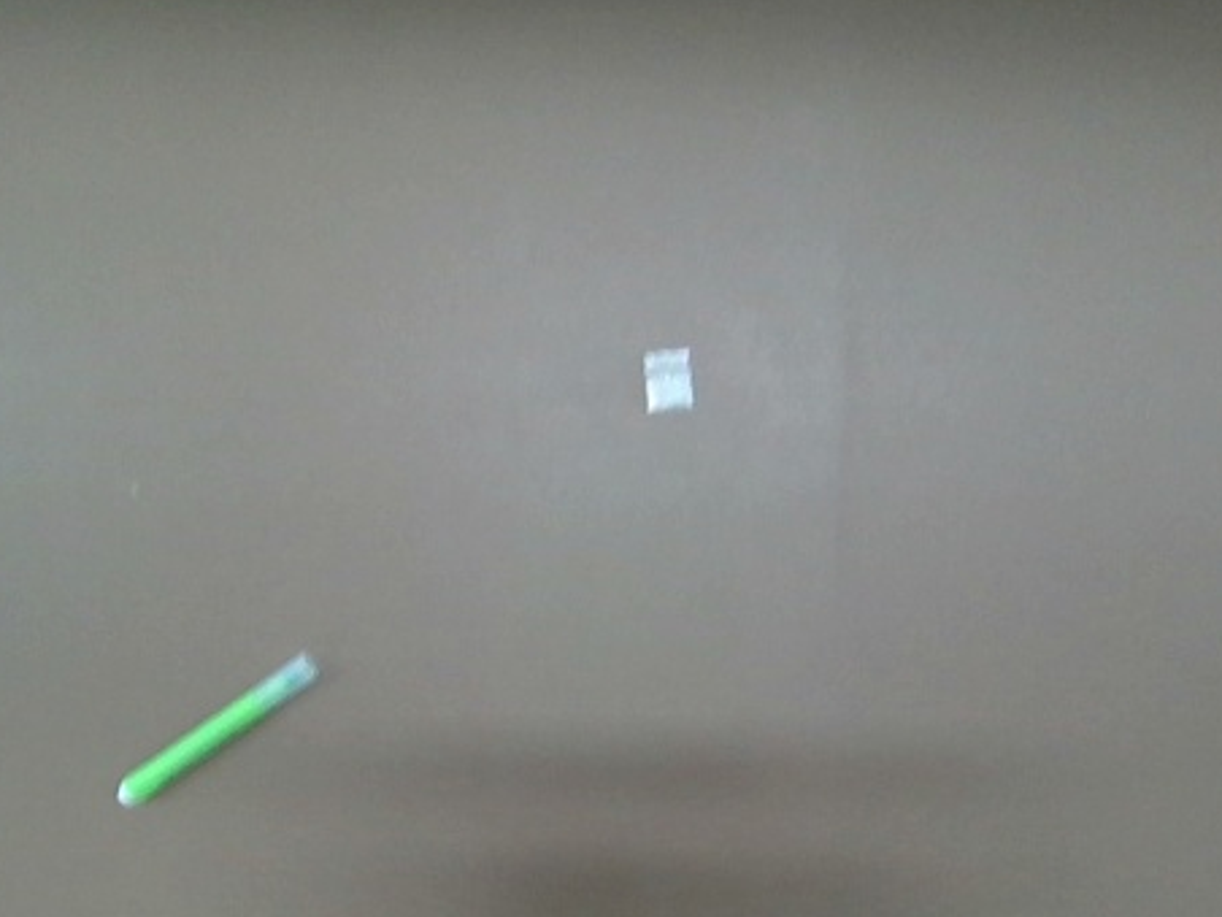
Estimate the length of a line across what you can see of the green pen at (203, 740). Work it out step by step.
Physical span ≈ 13.9 cm
Opposite edges: (119, 800), (314, 664)
Apparent span = √((314 − 119)² + (800 − 664)²) = 238 px
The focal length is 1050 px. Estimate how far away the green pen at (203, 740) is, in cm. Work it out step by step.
Depth = focal length × physical span ÷ apparent span = 1050 × 13.9 ÷ 238 = 61.3 cm
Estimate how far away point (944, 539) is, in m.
0.550
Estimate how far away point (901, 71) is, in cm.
53.8
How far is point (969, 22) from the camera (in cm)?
53.4
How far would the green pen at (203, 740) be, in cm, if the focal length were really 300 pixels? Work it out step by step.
Depth = focal length × physical span ÷ apparent span = 300 × 13.9 ÷ 238 = 17.5 cm
